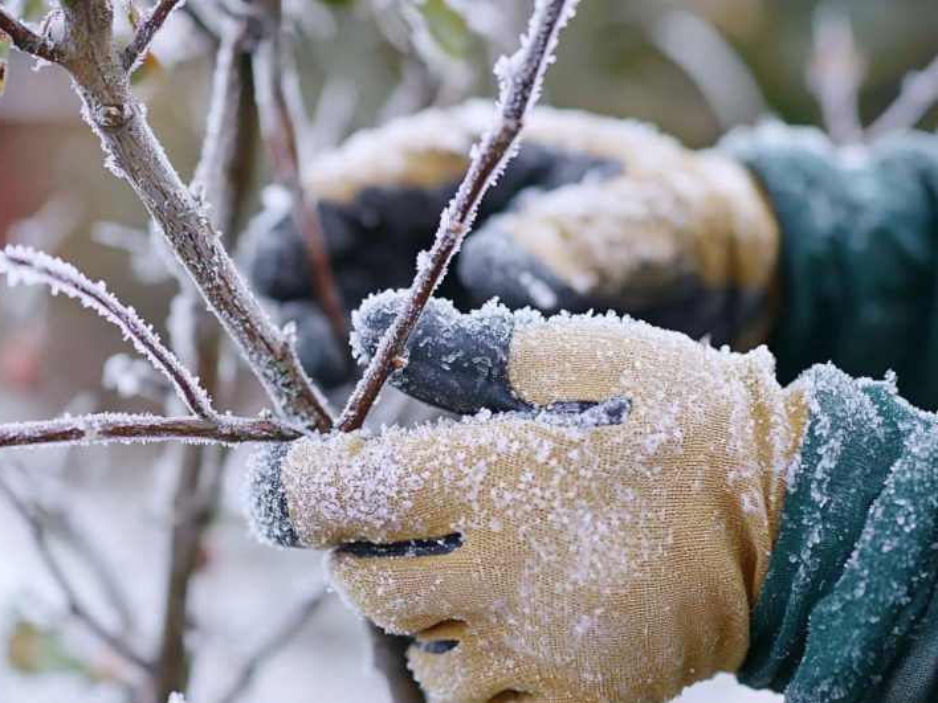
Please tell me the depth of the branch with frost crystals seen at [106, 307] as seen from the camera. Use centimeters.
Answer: 38.5 cm
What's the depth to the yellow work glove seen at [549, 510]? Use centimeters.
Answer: 44.6 cm
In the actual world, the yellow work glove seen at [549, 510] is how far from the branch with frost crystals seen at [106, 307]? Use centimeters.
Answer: 14.7 cm
